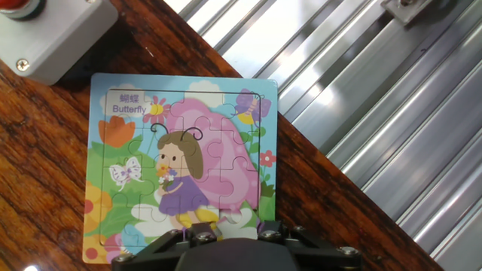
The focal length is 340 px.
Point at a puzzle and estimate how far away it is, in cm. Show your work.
Position in the image: (181, 159)
Edge pixels: (87, 168), (274, 174)
Size in the image = √((274 - 87)² + (174 - 168)²) = 187 px
Actual size ≈ 14.7 cm
Depth = focal length · actual size / size in the image = 340 · 14.7 / 187 = 26.7 cm
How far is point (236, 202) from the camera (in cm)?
26.8
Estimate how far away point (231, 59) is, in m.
0.280
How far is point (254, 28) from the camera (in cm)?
28.2
